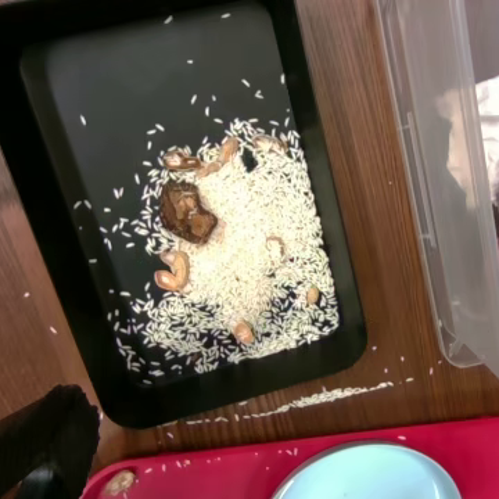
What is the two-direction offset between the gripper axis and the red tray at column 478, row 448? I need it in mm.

152 right, 267 down

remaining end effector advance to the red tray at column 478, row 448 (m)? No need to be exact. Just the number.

0.21

